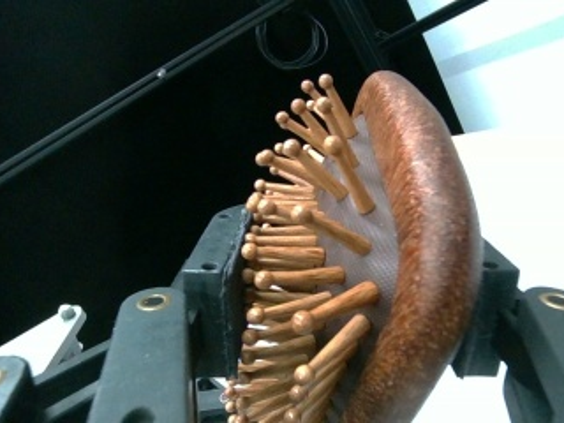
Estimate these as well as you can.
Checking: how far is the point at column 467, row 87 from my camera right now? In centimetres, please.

151.9cm.

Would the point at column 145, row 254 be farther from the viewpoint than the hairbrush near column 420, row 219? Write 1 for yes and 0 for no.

1

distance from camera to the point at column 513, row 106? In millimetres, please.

1430mm.

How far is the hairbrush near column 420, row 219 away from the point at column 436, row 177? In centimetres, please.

0.8cm.

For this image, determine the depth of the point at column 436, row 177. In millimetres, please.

65mm.

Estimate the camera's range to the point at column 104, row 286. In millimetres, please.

1200mm.

